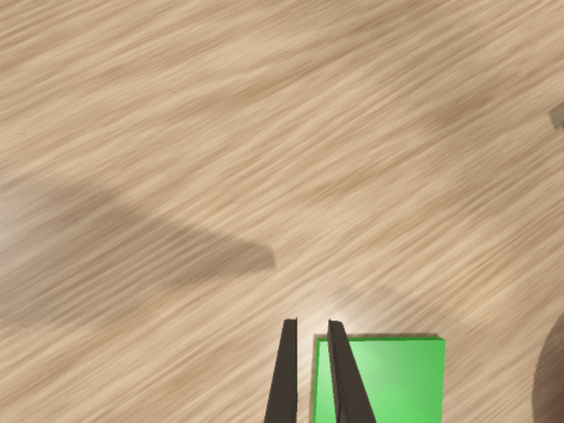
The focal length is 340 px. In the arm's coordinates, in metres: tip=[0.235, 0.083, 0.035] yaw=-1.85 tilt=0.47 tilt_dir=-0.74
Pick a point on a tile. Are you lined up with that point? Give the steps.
Tile: pixel (389, 378)
Spot straight below the gripper: (289, 299)
Error right in the picture: about 0.058 m
Error up in the picture: about -0.044 m
Picture right, in the arm's axes = (cos(yaw), sin(yaw)) = (cos(-1.85), sin(-1.85)) = (-0.276, -0.961)
Picture up, in the arm's axes = (-sin(yaw), cos(yaw)) = (0.961, -0.276)
Move = error right * picture right + error up * picture up = 0.058 * (-0.276, -0.961) + (-0.044) * (0.961, -0.276) = (-0.058, -0.044) m
Goal = tip + move = (0.235, 0.083) + (-0.058, -0.044) = (0.177, 0.039) m
Length of the move = sqrt((-0.058)^2 + (-0.044)^2) = 0.073 m
Lined up (within 0.02 m)? 0.073 >= 0.02, so no
